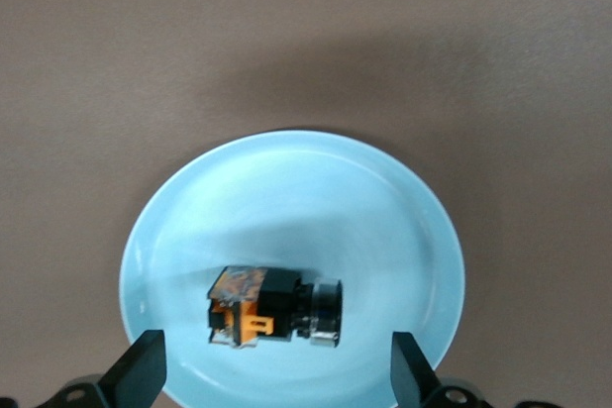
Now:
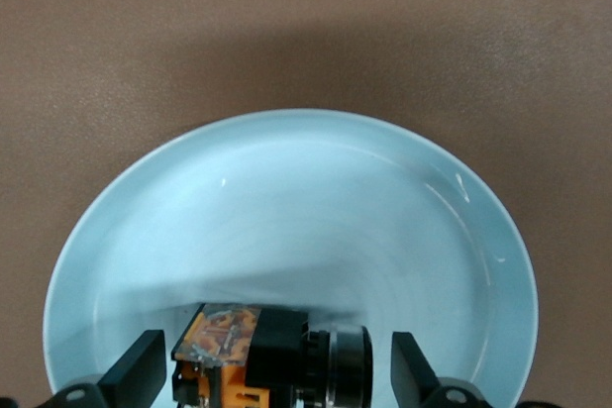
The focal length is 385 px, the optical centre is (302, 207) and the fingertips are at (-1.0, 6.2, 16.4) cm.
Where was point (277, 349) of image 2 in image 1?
[277, 292]
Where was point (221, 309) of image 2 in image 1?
[239, 270]
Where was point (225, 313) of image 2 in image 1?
[242, 272]
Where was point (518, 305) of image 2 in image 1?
[451, 267]
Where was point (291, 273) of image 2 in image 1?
[288, 244]
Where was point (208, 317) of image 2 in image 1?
[230, 274]
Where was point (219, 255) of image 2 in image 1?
[238, 230]
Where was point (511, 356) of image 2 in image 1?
[448, 304]
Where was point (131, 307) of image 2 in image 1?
[177, 269]
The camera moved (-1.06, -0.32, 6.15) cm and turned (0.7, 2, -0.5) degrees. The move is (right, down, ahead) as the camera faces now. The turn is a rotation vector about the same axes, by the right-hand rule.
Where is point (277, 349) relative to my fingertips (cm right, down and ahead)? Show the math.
In image 1: (277, 292)
Lens distortion: small
With the camera's turn undone = (277, 292) rotated by (-0.7, -2, 0.5) degrees = (263, 297)
Disparity in y = 297 - 349 = -52 px
Pixels from centre = 297 - 207 = 90 px
Depth = (focal length · move down - pixels from centre · move ahead) / disparity = (385 · (-0.32) - 90 · 6.15) / (-52) = (-123.2 - 553.5) / (-52) = -676.7 / (-52) = 13.0 cm
Right of the camera = (x - centre x) · depth / focal length = (277 - 302) · 13.0 / 385 = -0.8 cm
Down from the camera = (y - centre y) · depth / focal length = (349 - 207) · 13.0 / 385 = 4.8 cm
From the fingertips = (right, down, depth) - fingertips = (-0.8, 4.8, 13.0) - (-1.0, 6.2, 16.4) = (0.2, -1.4, -3.4) cm
Is that point where the fingertips would close? maybe
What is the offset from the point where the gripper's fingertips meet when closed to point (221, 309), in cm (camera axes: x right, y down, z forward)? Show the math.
In image 1: (239, 270)
Lens distortion: small
With the camera's turn undone = (239, 270) rotated by (-0.7, -2, 0.5) degrees = (224, 275)
Disparity in y = 275 - 309 = -34 px
Pixels from centre = 275 - 207 = 68 px
Depth = (focal length · move down - pixels from centre · move ahead) / disparity = (385 · (-0.32) - 68 · 6.15) / (-34) = (-123.2 - 418.2) / (-34) = -541.4 / (-34) = 15.9 cm
Right of the camera = (x - centre x) · depth / focal length = (221 - 302) · 15.9 / 385 = -3.3 cm
Down from the camera = (y - centre y) · depth / focal length = (309 - 207) · 15.9 / 385 = 4.2 cm
From the fingertips = (right, down, depth) - fingertips = (-3.3, 4.2, 15.9) - (-1.0, 6.2, 16.4) = (-2.3, -2.0, -0.5) cm
Is that point where the fingertips would close? no
